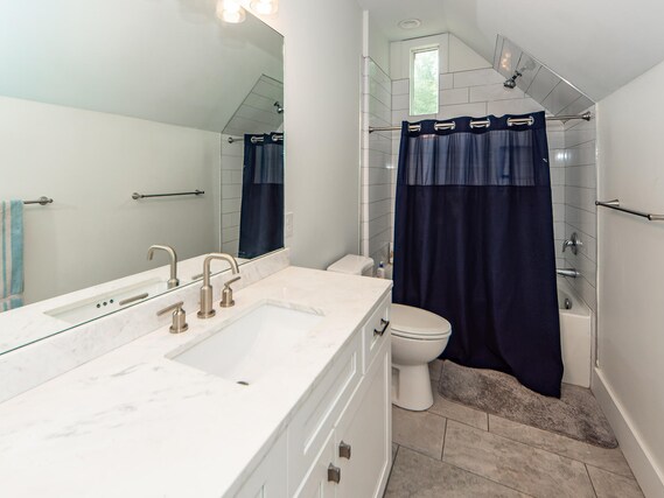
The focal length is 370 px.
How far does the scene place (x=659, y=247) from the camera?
53.9 inches

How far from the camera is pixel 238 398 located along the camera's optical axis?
0.68 meters

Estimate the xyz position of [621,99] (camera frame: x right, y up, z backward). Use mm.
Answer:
(1324, 684, -1674)

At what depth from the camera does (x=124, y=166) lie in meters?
0.96

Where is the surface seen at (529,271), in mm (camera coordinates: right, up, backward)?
(1211, -136, -2252)

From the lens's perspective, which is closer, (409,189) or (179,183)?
(179,183)

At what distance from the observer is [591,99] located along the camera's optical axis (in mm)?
1981

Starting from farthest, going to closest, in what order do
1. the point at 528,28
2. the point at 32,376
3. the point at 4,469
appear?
the point at 528,28, the point at 32,376, the point at 4,469

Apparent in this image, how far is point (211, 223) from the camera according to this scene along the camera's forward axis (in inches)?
50.8

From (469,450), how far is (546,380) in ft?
2.51

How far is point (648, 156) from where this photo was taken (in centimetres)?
144

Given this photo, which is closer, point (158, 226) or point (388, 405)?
point (158, 226)

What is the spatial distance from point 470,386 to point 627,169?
1415mm

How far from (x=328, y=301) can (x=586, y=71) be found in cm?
169

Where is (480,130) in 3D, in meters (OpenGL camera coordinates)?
(0.94, 0.76, -2.34)

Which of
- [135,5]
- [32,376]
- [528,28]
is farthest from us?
[528,28]

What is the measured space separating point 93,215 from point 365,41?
2.34 metres

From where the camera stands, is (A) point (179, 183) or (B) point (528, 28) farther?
(B) point (528, 28)

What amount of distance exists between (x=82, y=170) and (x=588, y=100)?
2391 mm

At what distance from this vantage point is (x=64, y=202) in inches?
33.0

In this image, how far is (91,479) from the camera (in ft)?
1.63

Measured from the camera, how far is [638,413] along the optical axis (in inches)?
61.5

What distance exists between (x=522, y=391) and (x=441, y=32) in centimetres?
272
